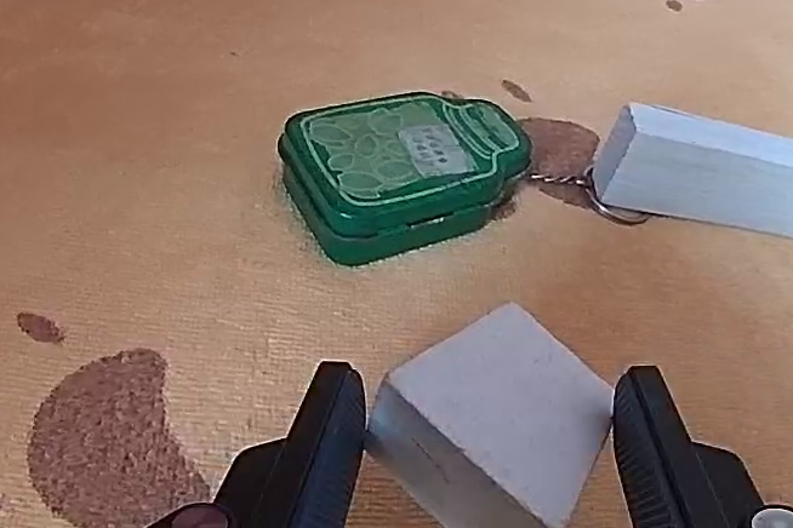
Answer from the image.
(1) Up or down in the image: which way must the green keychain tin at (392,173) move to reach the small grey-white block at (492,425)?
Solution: Down
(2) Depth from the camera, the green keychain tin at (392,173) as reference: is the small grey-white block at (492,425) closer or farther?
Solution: Closer
